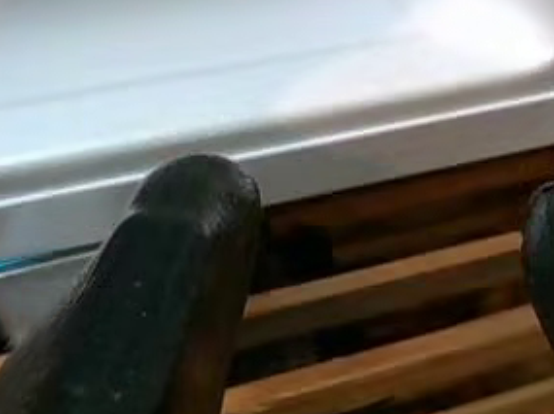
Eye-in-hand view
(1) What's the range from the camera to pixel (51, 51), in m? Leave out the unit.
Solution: 0.261
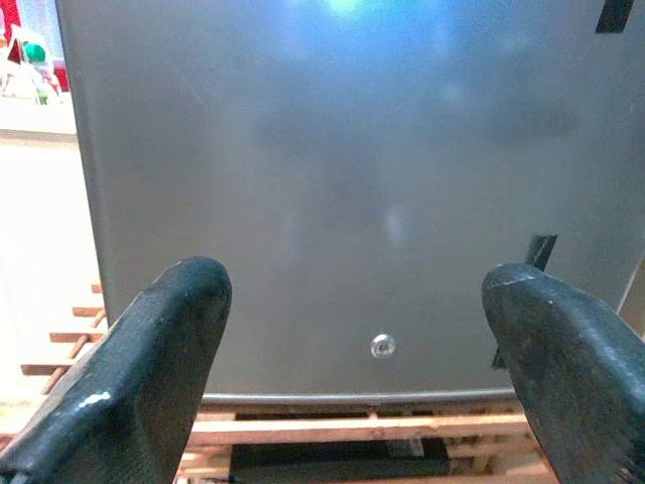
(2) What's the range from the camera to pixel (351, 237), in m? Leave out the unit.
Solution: 0.276
